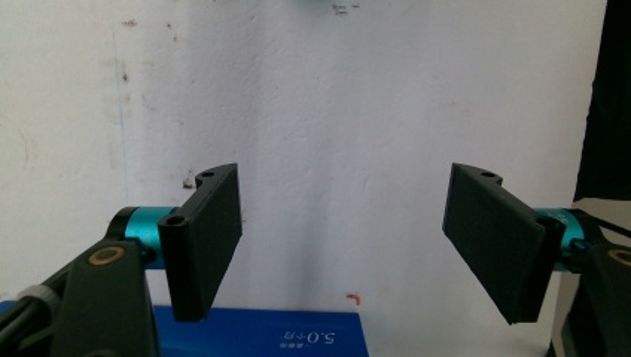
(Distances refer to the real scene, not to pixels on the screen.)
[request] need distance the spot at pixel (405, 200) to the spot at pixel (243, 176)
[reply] Somewhere around 108 mm.
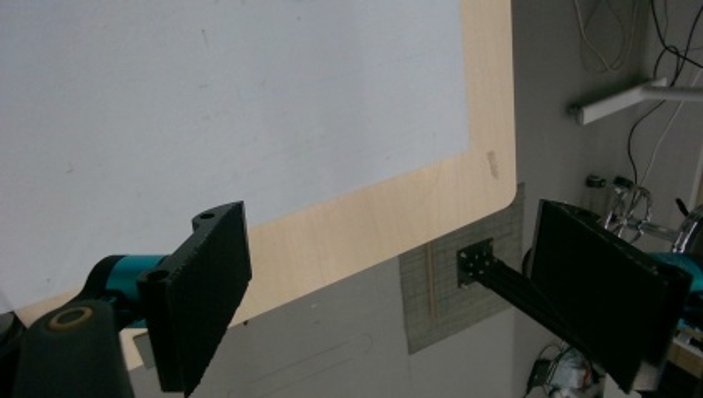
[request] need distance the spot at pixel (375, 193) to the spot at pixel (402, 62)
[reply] Somewhere around 152 mm.
